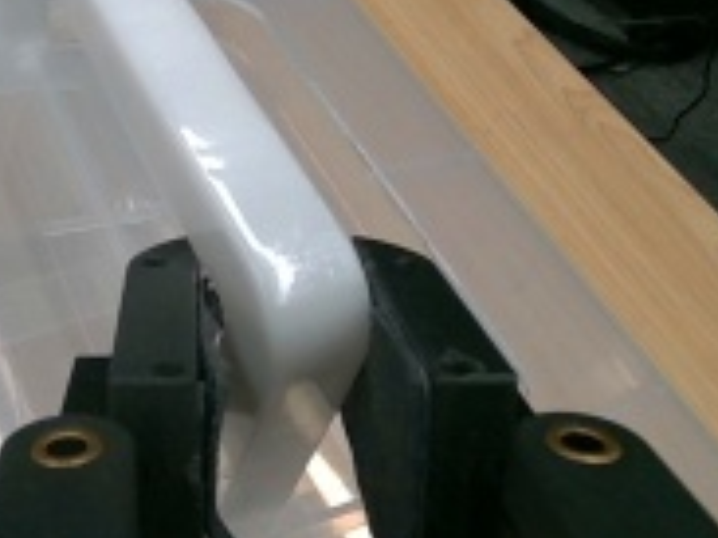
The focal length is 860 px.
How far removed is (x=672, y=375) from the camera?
0.404m

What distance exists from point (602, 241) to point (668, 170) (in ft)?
0.236

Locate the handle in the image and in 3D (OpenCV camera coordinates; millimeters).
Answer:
(241, 237), at (-13, -3, 91)

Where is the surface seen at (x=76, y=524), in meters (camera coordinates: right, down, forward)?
(-0.020, 0.018, 0.059)

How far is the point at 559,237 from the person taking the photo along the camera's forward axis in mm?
440

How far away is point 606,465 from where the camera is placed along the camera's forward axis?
2.85 inches

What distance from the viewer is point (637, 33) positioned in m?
1.642

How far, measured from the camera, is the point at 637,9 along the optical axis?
5.485 feet

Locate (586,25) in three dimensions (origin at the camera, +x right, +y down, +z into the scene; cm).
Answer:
(41.0, -45.0, 165.6)

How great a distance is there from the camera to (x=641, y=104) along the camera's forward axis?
1.603 m

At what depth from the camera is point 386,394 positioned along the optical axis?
0.087m

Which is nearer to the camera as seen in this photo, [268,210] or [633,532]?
[633,532]

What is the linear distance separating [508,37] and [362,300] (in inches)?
18.41

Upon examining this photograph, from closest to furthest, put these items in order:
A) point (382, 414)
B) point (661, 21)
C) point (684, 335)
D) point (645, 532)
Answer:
point (645, 532), point (382, 414), point (684, 335), point (661, 21)

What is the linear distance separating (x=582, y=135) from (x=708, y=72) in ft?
4.362

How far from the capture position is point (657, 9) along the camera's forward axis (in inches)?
65.11

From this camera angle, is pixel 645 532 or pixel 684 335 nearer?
pixel 645 532

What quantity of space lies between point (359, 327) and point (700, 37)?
1734mm
